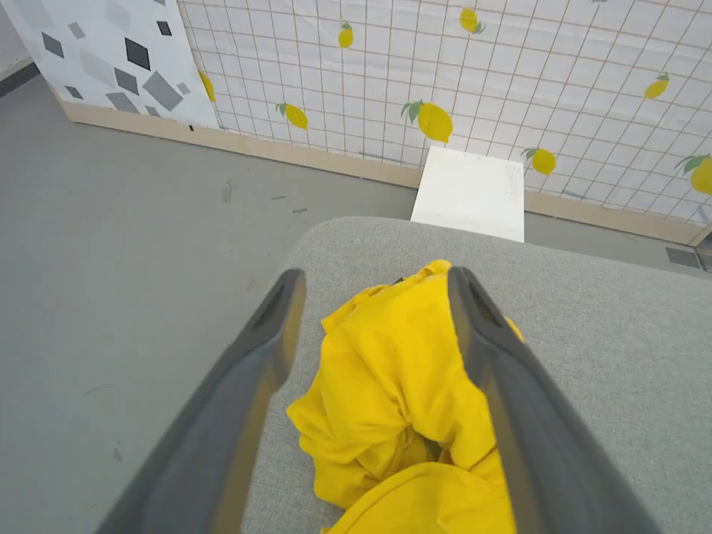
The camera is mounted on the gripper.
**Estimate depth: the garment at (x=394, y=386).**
21.9 centimetres.

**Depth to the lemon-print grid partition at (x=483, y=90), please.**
70.4 centimetres.

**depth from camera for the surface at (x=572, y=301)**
33.9 centimetres.

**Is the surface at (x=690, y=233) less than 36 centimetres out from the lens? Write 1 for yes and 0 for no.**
0

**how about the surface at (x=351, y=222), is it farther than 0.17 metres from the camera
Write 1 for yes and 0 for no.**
1

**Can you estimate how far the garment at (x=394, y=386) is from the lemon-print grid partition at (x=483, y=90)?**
68.6 centimetres.

